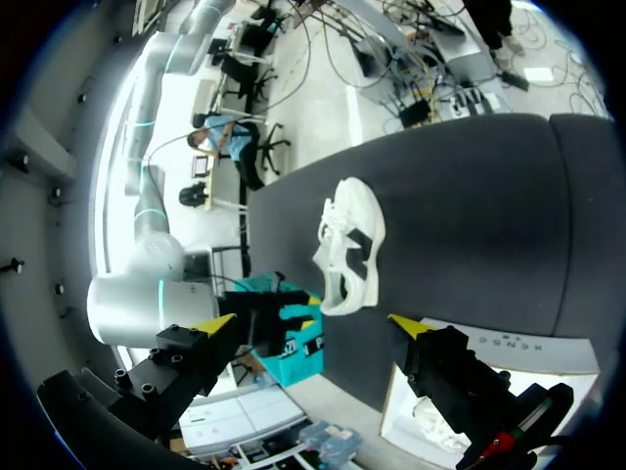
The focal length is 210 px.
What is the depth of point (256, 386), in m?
2.736
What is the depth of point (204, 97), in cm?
271.4
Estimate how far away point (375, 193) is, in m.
0.424
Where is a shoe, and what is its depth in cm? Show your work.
Location: (350, 232)
Edge pixels: (341, 314), (356, 179)
Size in pixels = sqrt((356 - 341)^2 + (314 - 179)^2) = 136 px
Actual size: about 28.2 cm
Distance = focal length * actual size / size in pixels = 210 * 28.2 / 136 = 43.5 cm
